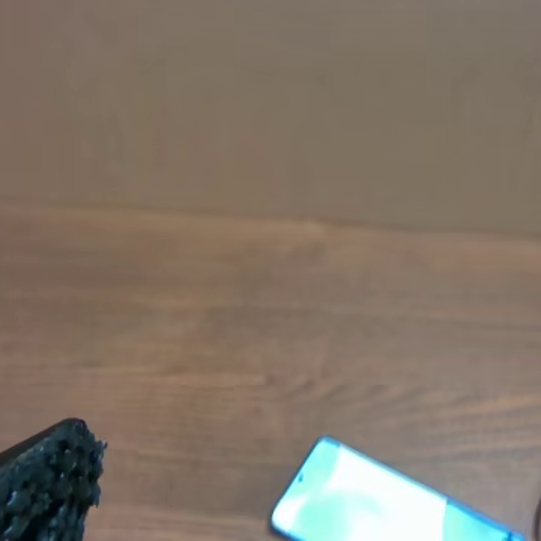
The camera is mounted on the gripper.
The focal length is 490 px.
Fingers up or down in cam image for the phone ... Down
depth at the phone ... 0.331m
required lateral move for the phone ... Right
